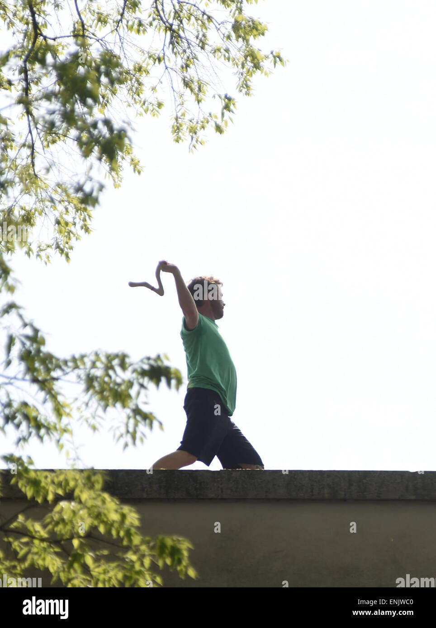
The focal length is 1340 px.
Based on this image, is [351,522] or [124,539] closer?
[124,539]

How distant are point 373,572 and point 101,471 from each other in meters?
2.11

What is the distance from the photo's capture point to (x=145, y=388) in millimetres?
5758

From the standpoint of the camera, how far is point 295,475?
7.98 metres

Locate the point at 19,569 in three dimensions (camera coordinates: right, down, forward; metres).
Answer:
(-0.90, 1.16, 6.09)

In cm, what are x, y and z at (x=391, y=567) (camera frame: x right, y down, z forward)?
(103, 151, 797)

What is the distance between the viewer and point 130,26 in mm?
14500

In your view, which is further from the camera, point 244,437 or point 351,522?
point 244,437

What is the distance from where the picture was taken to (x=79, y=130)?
21.6ft

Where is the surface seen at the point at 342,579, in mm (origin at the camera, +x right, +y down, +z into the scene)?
(732, 1567, 7926)

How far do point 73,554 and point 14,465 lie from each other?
0.48 meters

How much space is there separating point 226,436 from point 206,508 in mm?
1558

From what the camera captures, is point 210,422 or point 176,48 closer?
point 210,422

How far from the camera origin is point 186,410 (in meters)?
9.46

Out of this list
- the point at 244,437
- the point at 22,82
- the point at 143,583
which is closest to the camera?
the point at 143,583

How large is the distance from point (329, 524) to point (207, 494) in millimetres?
759

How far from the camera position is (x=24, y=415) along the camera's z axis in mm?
5668

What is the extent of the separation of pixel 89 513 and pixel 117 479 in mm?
1786

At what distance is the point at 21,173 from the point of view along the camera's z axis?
868 cm

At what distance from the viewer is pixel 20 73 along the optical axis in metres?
9.33

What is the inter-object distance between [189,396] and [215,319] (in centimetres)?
92
